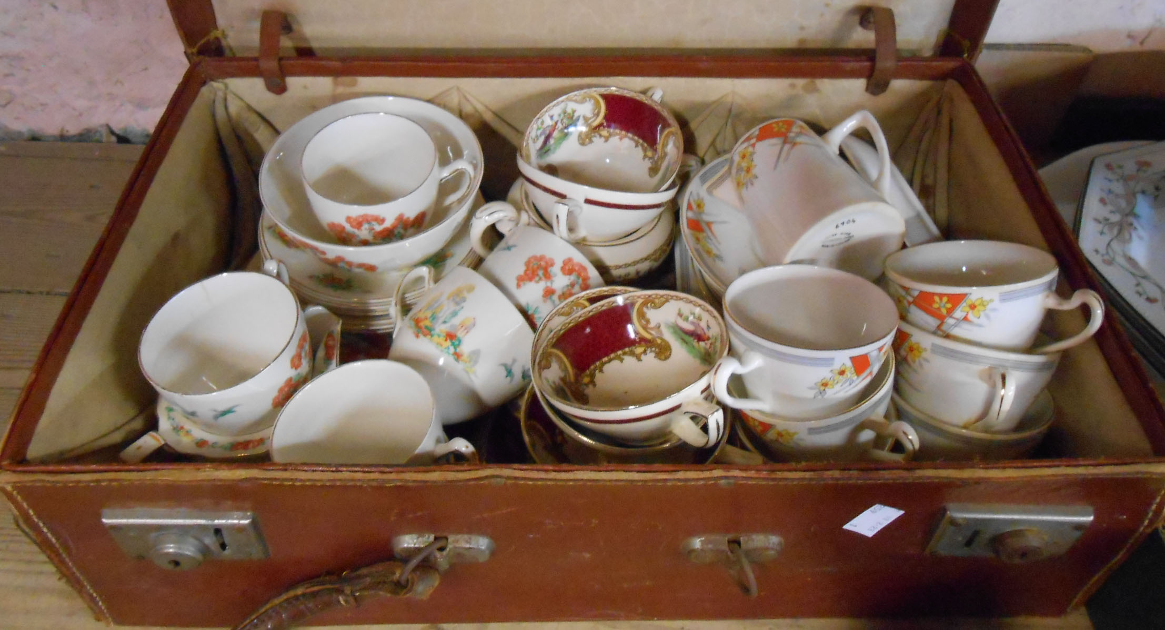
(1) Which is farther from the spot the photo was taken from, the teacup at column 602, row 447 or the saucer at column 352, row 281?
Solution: saucer
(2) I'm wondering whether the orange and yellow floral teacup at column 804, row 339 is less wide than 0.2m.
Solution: Yes.
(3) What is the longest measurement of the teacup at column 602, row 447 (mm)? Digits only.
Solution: 125
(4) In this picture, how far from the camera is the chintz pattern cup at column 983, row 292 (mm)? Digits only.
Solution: 433
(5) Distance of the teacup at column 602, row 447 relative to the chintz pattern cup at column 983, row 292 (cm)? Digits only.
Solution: 19
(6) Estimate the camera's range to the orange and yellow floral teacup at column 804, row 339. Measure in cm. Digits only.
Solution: 49
